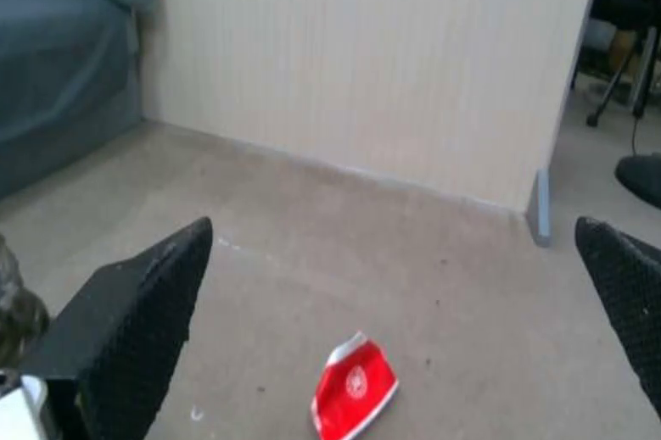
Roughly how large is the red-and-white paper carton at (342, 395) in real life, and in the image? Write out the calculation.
True size ≈ 14.7 cm
Opposite edges: (313, 424), (384, 354)
Apparent size = sqrt((384 - 313)^2 + (424 - 354)^2) = 100 px
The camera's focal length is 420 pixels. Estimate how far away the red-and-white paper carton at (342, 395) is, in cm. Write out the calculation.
Depth = focal length * true size / apparent size = 420 * 14.7 / 100 = 61.7 cm
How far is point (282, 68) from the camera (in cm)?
121.3
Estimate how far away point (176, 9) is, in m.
1.218
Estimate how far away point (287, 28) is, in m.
1.165
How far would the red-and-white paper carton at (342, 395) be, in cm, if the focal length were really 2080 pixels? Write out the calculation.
Depth = focal length * true size / apparent size = 2080 * 14.7 / 100 = 305.8 cm
